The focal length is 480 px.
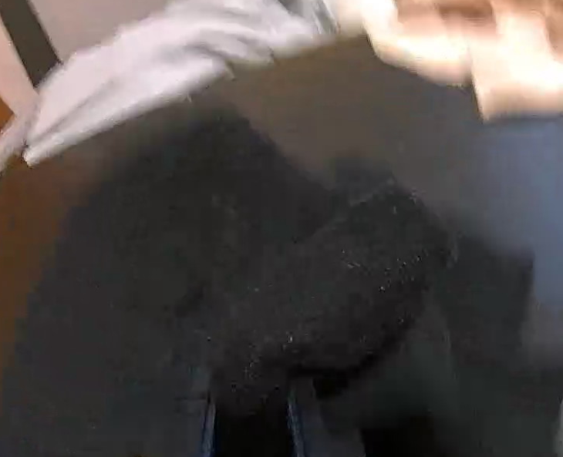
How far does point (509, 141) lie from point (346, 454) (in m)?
0.205

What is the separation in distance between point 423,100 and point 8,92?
1605 mm

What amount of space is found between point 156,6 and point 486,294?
0.969 metres

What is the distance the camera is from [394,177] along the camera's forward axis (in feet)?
0.832

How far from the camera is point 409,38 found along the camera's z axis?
33.6cm

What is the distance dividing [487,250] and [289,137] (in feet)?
0.557

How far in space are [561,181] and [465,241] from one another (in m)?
0.060

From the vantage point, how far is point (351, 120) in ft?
1.009

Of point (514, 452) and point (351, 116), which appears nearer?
point (514, 452)

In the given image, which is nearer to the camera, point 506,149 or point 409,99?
point 506,149

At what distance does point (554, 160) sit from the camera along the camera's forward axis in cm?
21.2

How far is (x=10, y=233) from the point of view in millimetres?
455

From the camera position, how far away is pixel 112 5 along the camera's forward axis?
939 mm

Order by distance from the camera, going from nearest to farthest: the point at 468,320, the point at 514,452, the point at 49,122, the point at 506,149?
1. the point at 514,452
2. the point at 468,320
3. the point at 506,149
4. the point at 49,122

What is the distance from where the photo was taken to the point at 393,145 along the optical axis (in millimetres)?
273

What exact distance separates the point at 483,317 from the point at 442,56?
205 mm

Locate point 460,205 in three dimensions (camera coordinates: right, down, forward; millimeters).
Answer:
(88, -12, 221)

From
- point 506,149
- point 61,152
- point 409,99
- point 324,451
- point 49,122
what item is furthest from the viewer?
point 49,122

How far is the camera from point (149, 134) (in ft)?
1.449

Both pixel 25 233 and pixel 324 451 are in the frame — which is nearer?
pixel 324 451

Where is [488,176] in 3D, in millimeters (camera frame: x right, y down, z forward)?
(106, -27, 226)

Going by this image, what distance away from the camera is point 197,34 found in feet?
2.392

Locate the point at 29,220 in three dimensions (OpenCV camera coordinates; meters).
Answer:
(-0.263, -0.012, 0.450)
